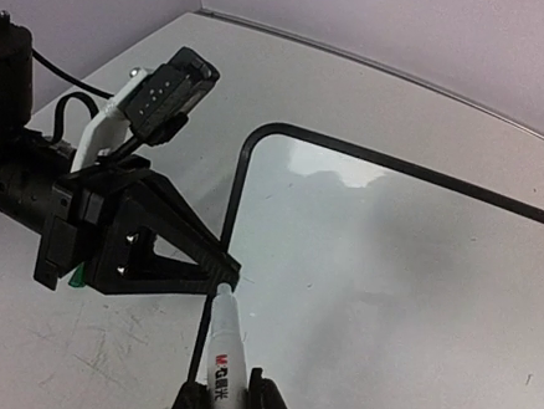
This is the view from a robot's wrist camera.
Input: By what amount is point (x=251, y=73) deeper than point (x=487, y=10)?
Output: 12.1 centimetres.
Input: Identify whichever of point (x=352, y=81) and point (x=42, y=182) lies farther from the camera.
Output: Point (x=352, y=81).
Input: Is it more than 10 centimetres from the camera to point (x=6, y=198)? (Y/N)
Output: Y.
Input: How far into the scene is point (x=421, y=132), counting from the camera?
Output: 50.2 centimetres.
Input: For this image, determine the depth of point (x=376, y=114).
Output: 52.3 centimetres.
